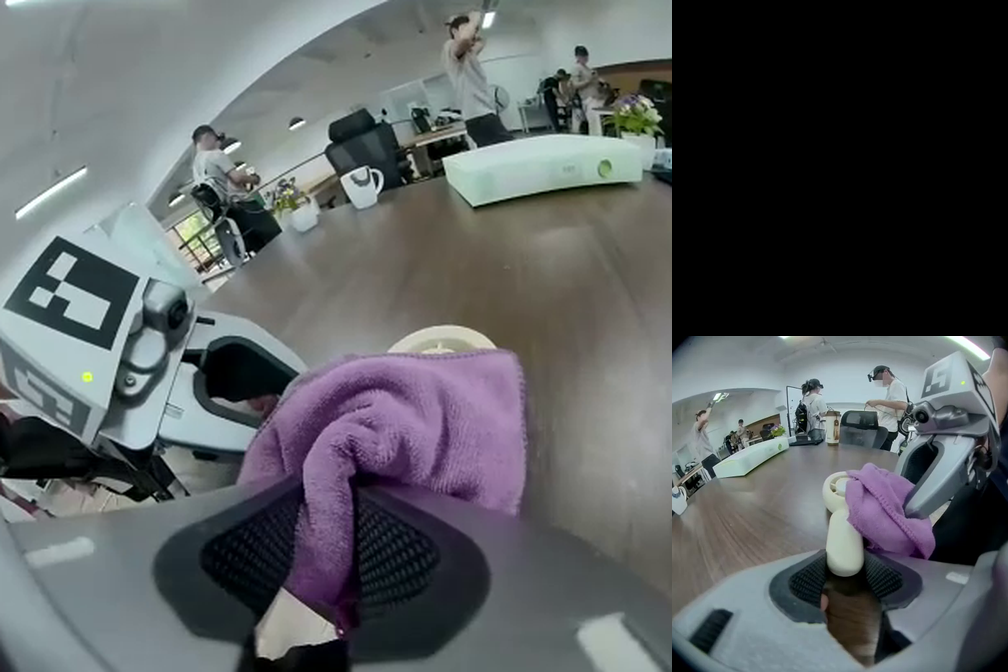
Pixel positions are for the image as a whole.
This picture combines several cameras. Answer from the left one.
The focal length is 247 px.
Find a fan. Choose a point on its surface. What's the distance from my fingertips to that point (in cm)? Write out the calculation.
Where the fingertips would meet: at (314, 472), depth ≈ 10.7 cm
Fan: at (446, 340), depth ≈ 13.6 cm
Ahead = object depth - fingertip depth = 13.6 - 10.7 = 2.9 cm
Right of the fingertips ≈ 7.5 cm
Down from the fingertips ≈ -6.2 cm
Straight-line distance = sqrt(ahead^2 + right^2 + down^2) = sqrt(2.9^2 + 7.5^2 + (-6.2)^2) = 10.2 cm
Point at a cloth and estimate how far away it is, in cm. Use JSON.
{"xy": [411, 423], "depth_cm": 8.1}
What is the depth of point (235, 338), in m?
0.171
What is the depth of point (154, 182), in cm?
334.9
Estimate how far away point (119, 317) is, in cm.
9.7
